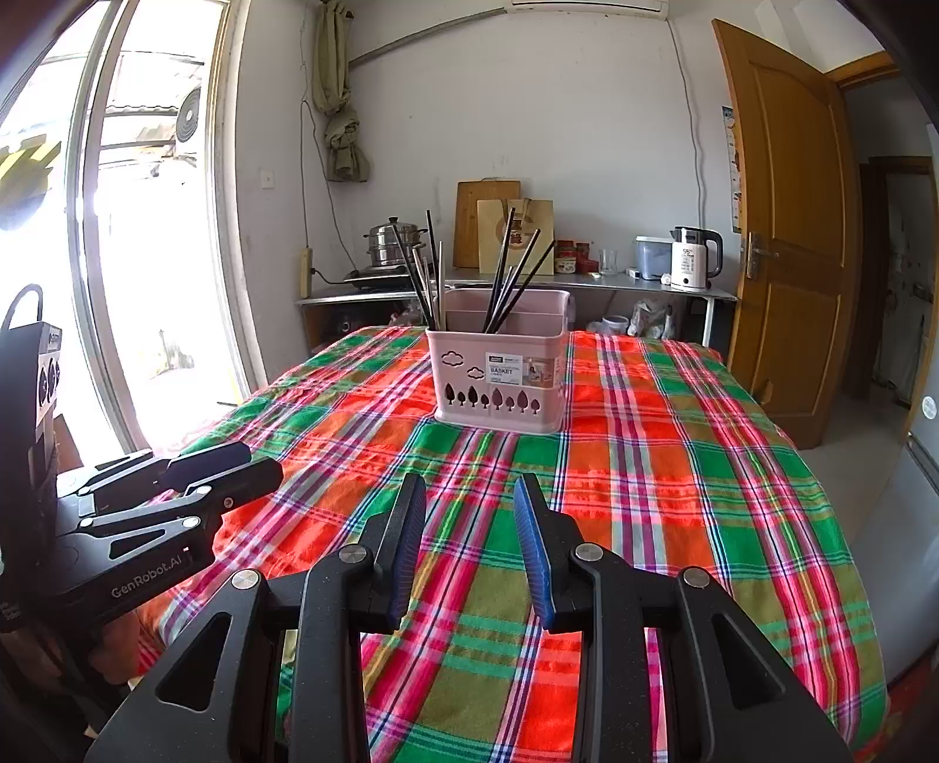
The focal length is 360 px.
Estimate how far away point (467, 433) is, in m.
0.394
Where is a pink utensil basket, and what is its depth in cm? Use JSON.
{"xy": [503, 380], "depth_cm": 37.6}
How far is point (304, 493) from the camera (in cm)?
31.0
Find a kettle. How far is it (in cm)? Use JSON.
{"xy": [689, 250], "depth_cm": 103.4}
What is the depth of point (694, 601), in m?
0.055
